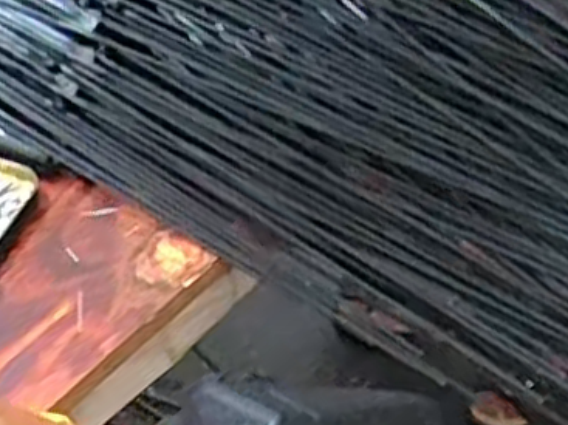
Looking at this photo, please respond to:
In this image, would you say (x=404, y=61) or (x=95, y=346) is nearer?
(x=95, y=346)

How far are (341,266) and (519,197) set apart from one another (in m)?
0.089

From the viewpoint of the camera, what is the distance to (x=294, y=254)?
1.571ft

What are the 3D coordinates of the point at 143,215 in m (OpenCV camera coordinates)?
(-0.070, 0.002, 0.493)

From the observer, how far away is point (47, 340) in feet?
1.486

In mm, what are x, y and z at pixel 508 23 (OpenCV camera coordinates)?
(108, -92, 489)

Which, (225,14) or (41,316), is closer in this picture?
(41,316)

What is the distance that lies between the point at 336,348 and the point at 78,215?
5.64 inches

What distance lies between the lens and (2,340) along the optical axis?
452 millimetres

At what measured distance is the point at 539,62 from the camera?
0.485 metres

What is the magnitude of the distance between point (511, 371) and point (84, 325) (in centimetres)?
19.3

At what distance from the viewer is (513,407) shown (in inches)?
17.91

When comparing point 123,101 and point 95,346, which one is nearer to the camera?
point 95,346

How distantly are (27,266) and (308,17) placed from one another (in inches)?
7.48

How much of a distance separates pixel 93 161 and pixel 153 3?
0.090m

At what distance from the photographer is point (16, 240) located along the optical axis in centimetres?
48.8

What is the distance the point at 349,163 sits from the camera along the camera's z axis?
0.495 m

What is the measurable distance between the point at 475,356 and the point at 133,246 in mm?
167

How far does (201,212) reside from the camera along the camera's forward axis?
49.0 centimetres

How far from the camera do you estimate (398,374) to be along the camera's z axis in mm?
466

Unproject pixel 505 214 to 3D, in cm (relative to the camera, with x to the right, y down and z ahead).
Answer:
(10.2, 0.0, 47.7)
